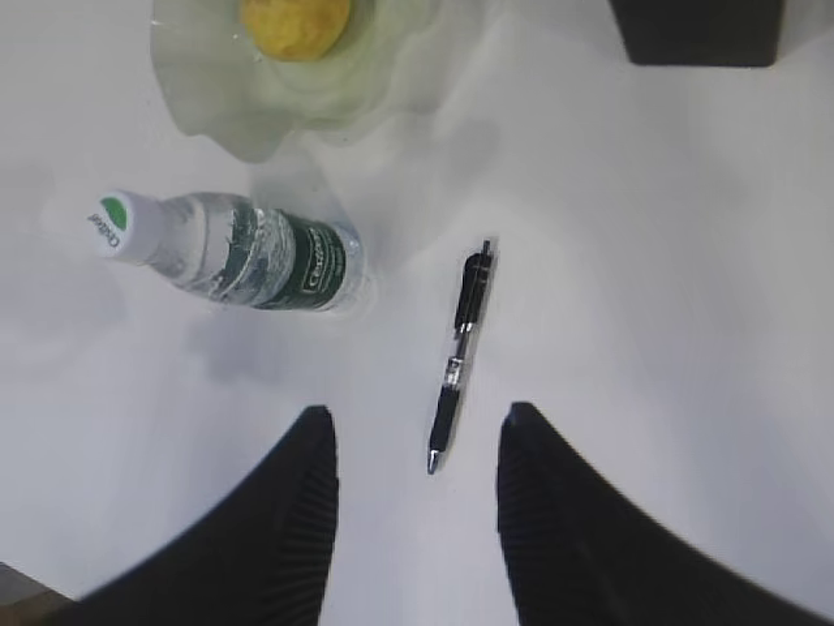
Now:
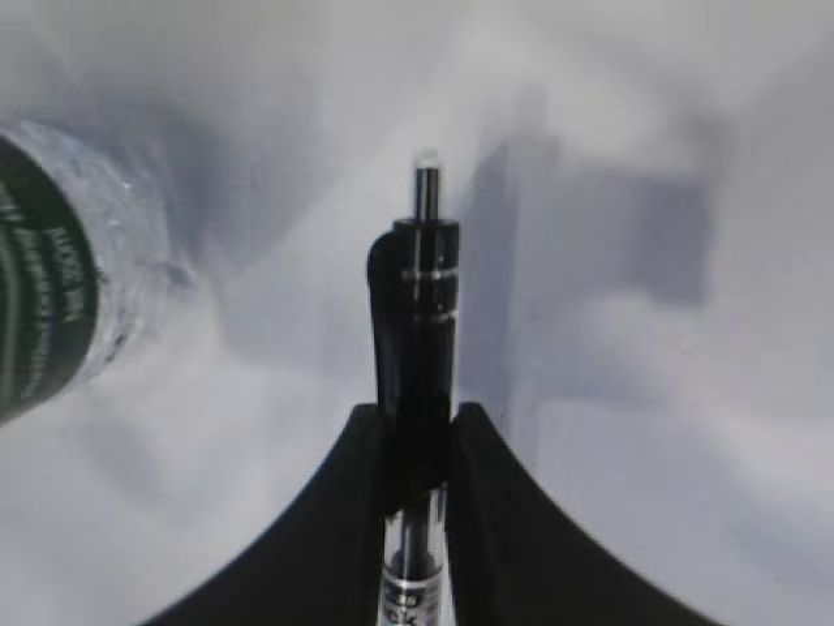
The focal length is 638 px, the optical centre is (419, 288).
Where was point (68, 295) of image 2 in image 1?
[338, 266]
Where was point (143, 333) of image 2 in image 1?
[353, 298]
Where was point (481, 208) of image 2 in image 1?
[467, 253]
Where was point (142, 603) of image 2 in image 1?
[335, 412]
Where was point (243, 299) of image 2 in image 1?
[387, 285]
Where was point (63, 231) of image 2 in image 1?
[339, 249]
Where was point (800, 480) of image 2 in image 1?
[578, 357]
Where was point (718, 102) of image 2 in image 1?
[540, 218]
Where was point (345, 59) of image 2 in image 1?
[428, 205]
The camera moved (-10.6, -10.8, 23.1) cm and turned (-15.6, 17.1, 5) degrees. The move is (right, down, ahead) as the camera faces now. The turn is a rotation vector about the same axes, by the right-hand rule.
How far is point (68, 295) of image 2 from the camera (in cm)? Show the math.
In image 1: (338, 266)
Lens distortion: small
With the camera's turn undone = (338, 266) rotated by (15.6, -17.1, -5) degrees = (110, 92)
Shift in y = 92 - 295 = -203 px
Pixels from centre = 92 - 288 = -196 px
Depth = (focal length × move down - pixels from centre × move ahead) / shift = (638 × (-10.8) - (-196) × 23.1) / (-203) = (-6890.4 - (-4527.6)) / (-203) = -2362.8 / (-203) = 11.6 cm
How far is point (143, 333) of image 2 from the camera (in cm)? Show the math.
In image 1: (353, 298)
Lens distortion: small
With the camera's turn undone = (353, 298) rotated by (15.6, -17.1, -5) degrees = (134, 128)
Shift in y = 128 - 333 = -205 px
Pixels from centre = 128 - 288 = -160 px
Depth = (focal length × move down - pixels from centre × move ahead) / shift = (638 × (-10.8) - (-160) × 23.1) / (-205) = (-6890.4 - (-3696)) / (-205) = -3194.4 / (-205) = 15.6 cm
